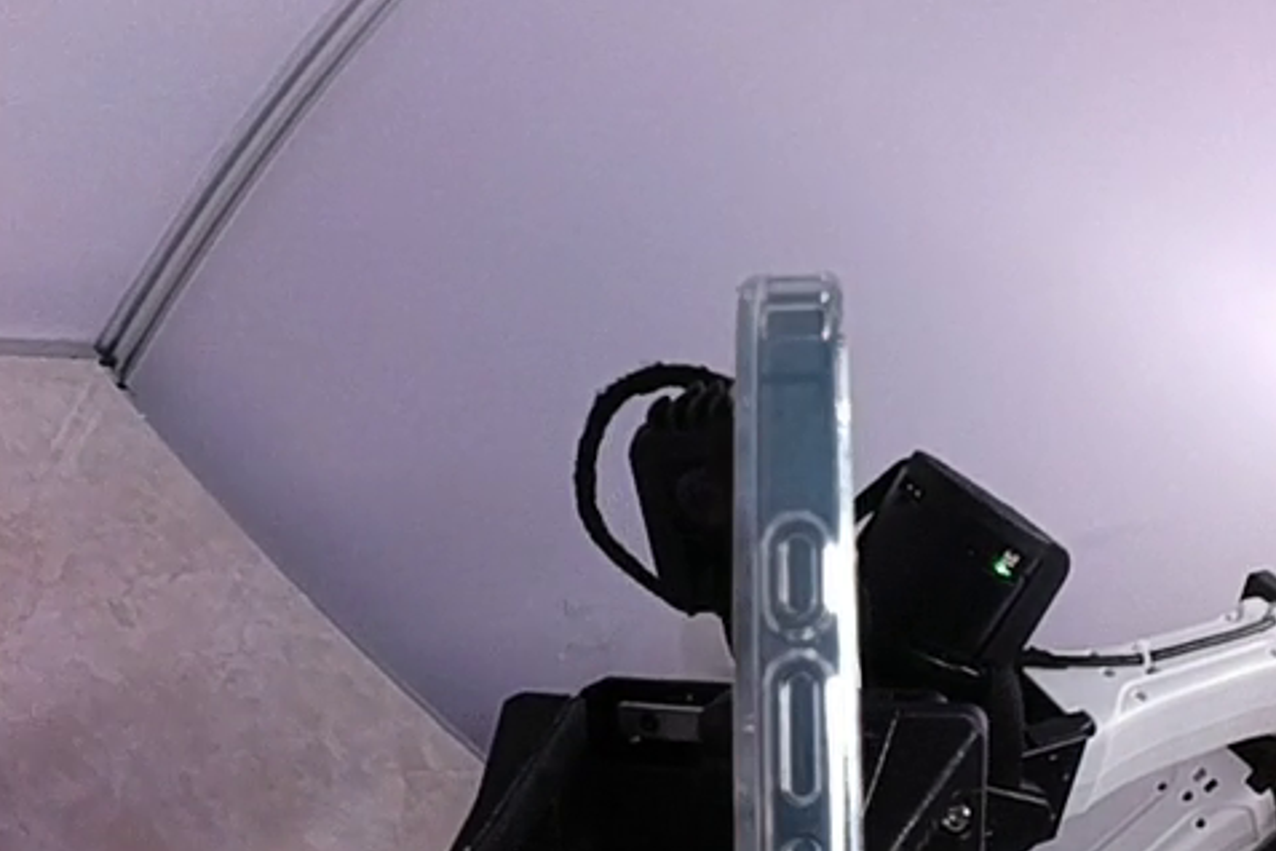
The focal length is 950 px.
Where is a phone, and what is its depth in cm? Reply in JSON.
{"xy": [793, 528], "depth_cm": 8.2}
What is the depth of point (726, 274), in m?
0.67
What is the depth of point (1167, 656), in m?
0.39
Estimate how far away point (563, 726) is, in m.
0.23
